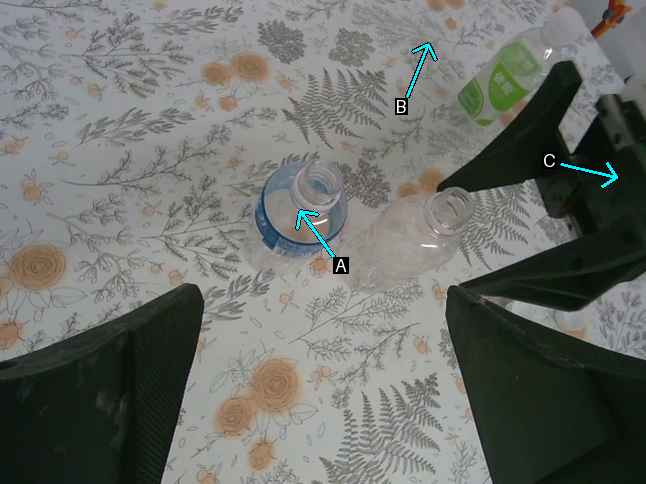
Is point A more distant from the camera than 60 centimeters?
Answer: No.
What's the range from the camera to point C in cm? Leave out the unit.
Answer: 21.8
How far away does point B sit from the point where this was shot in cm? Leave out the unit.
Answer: 54.4
